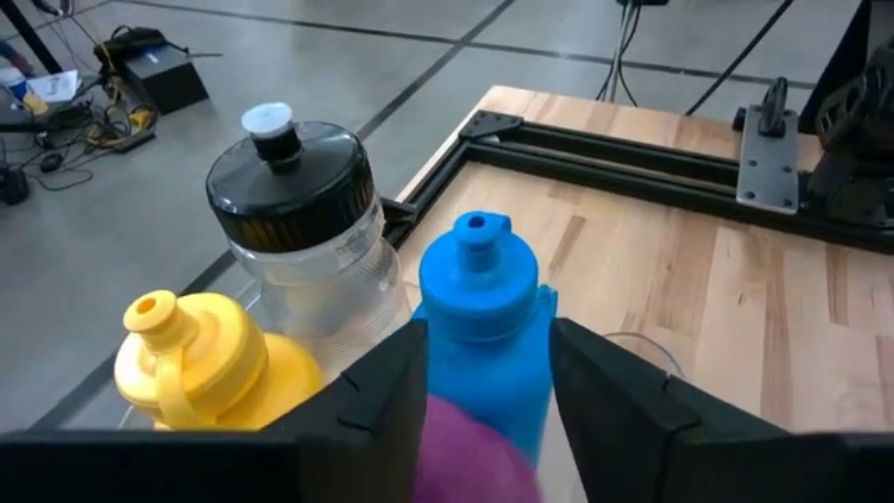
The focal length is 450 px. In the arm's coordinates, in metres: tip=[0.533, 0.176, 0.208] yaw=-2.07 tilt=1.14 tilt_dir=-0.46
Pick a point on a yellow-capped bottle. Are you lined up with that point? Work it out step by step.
Yellow-capped bottle: pixel (189, 363)
Spot straight below the gripper: below the picture
Error right in the picture ~ -0.102 m
Error up in the picture ~ 0.016 m
Picture right, in the arm's axes = (cos(yaw), sin(yaw)) = (cos(-2.07), sin(-2.07)) = (-0.479, -0.878)
Picture up, in the arm's axes = (-sin(yaw), cos(yaw)) = (0.878, -0.479)
Move = error right * picture right + error up * picture up = -0.102 * (-0.479, -0.878) + 0.016 * (0.878, -0.479) = (0.063, 0.082) m
Goal = tip + move = (0.533, 0.176) + (0.063, 0.082) = (0.596, 0.258) m
Distance to move = sqrt(0.063**2 + 0.082**2) = 0.103 m
Lined up (within 0.02 m)? 0.103 >= 0.02, so no
